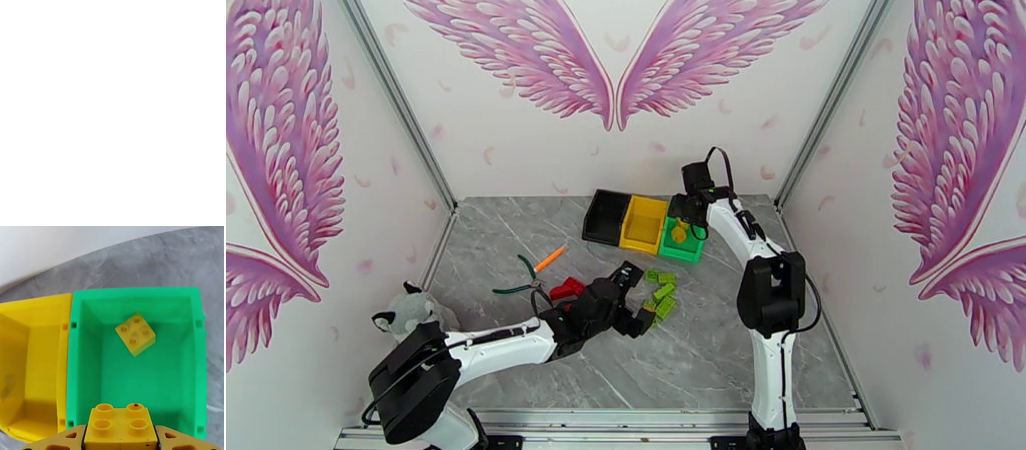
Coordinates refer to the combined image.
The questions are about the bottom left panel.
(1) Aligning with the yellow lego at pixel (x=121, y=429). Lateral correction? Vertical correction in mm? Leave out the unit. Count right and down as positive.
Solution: (-1, -13)
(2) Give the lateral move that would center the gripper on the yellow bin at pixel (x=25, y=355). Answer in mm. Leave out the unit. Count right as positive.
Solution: -143
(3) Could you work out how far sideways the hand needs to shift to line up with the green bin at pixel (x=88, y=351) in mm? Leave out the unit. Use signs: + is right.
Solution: -34
